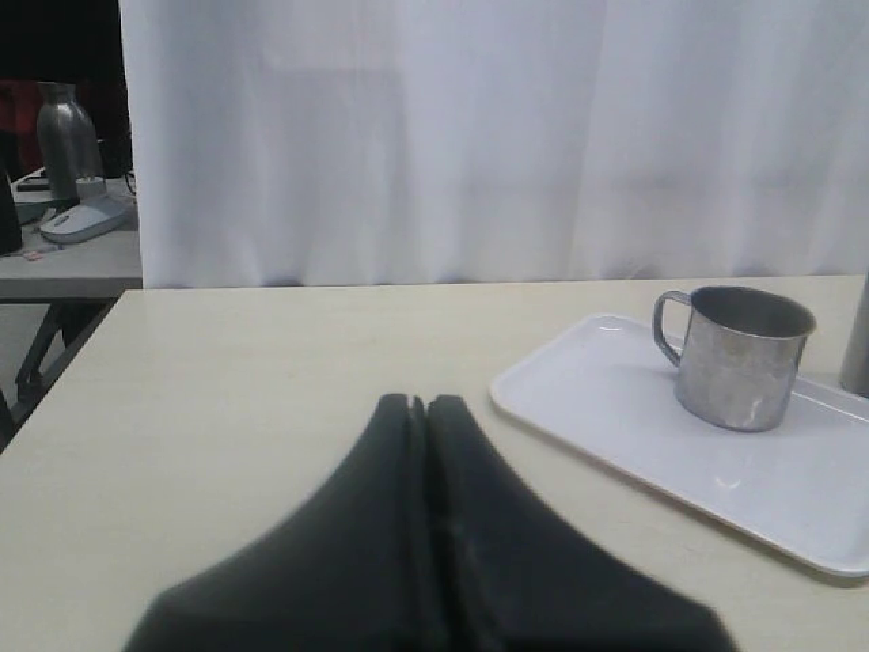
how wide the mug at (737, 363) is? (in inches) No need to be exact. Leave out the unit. 4
